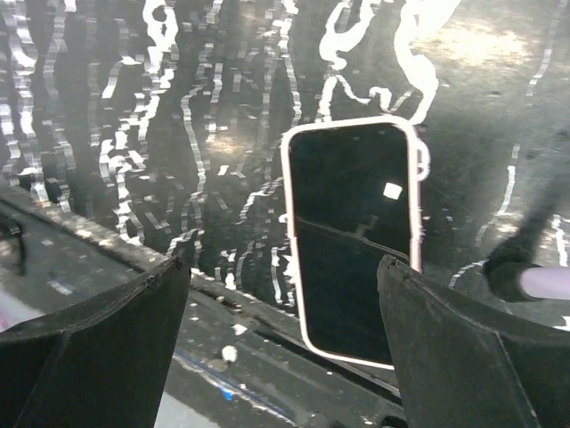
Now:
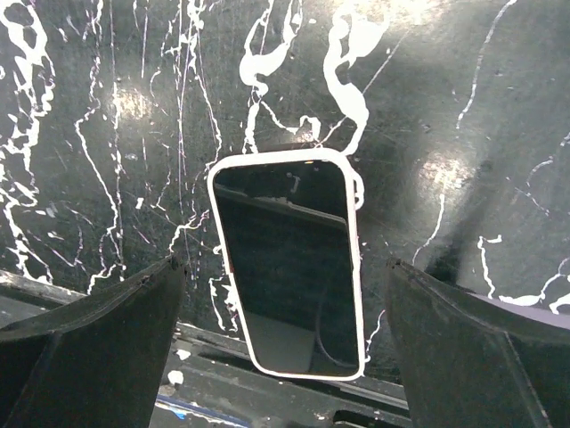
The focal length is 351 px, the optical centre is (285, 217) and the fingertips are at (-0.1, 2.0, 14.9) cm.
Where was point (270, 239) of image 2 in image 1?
[332, 203]
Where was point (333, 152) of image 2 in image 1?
[399, 119]
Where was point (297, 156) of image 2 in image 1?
[364, 121]
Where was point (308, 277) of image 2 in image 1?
[367, 246]
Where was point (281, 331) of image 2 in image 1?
[336, 306]
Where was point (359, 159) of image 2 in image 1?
[426, 128]
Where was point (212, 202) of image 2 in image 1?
[283, 170]
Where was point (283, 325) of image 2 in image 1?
[339, 299]
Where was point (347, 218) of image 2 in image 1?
[408, 183]
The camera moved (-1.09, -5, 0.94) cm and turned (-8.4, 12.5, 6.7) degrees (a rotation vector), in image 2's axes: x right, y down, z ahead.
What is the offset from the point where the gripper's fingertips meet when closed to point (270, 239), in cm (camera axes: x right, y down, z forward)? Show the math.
In image 1: (332, 203)
Lens distortion: small
Corrected for the turn = (332, 203) rotated by (8.4, -12.5, -6.7) degrees = (250, 150)
Parallax in y = 150 - 239 = -89 px
Pixels from centre = 150 - 217 = -67 px
Depth = (focal length * move down - pixels from centre * move ahead) / parallax = (351 * (-5) - (-67) * 0.94) / (-89) = (-1755 - (-62.98)) / (-89) = -1692.02 / (-89) = 19.0 cm
Right of the camera = (x - centre x) * depth / focal length = (270 - 285) * 19.0 / 351 = -0.8 cm
Down from the camera = (y - centre y) * depth / focal length = (239 - 217) * 19.0 / 351 = 1.2 cm
Offset = (right, down, depth) - fingertips = (-0.8, 1.2, 19.0) - (-0.1, 2.0, 14.9) = (-0.7, -0.8, 4.1) cm
Between the fingers? no
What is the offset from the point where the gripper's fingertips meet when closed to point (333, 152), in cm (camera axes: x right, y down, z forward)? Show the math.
In image 1: (399, 119)
Lens distortion: small
Corrected for the turn = (399, 119) rotated by (8.4, -12.5, -6.7) degrees = (308, 58)
Parallax in y = 58 - 152 = -94 px
Pixels from centre = 58 - 217 = -159 px
Depth = (focal length * move down - pixels from centre * move ahead) / parallax = (351 * (-5) - (-159) * 0.94) / (-94) = (-1755 - (-149.46)) / (-94) = -1605.54 / (-94) = 17.1 cm
Right of the camera = (x - centre x) * depth / focal length = (333 - 285) * 17.1 / 351 = 2.3 cm
Down from the camera = (y - centre y) * depth / focal length = (152 - 217) * 17.1 / 351 = -3.2 cm
Offset = (right, down, depth) - fingertips = (2.3, -3.2, 17.1) - (-0.1, 2.0, 14.9) = (2.4, -5.2, 2.2) cm
Between the fingers? no
